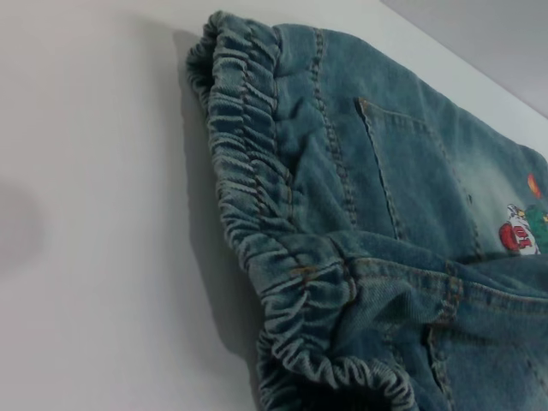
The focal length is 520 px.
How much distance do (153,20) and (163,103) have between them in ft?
0.165

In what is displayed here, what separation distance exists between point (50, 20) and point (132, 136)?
60 mm

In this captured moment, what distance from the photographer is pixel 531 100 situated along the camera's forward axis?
672 mm

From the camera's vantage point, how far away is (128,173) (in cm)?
22.2

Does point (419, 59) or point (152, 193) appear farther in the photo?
point (419, 59)

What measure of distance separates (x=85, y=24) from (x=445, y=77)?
1.231 ft

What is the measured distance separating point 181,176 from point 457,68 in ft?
1.324

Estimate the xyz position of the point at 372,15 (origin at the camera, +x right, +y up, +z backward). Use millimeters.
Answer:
(87, 162, -447)

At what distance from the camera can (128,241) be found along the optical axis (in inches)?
8.42

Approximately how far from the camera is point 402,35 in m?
0.477

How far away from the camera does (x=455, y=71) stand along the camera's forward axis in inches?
21.15

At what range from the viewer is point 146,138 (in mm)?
236

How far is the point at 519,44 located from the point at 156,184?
48.0 centimetres

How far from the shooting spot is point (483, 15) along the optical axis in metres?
0.508

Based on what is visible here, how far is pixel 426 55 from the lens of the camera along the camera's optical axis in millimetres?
500

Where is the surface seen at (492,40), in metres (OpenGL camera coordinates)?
(0.231, 0.173, -0.547)

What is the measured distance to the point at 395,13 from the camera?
1.587 ft

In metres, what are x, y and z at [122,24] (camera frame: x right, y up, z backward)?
(-0.071, 0.088, -0.255)

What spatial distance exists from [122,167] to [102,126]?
0.020m

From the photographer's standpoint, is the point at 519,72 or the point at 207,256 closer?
the point at 207,256

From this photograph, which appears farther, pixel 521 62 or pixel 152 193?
pixel 521 62
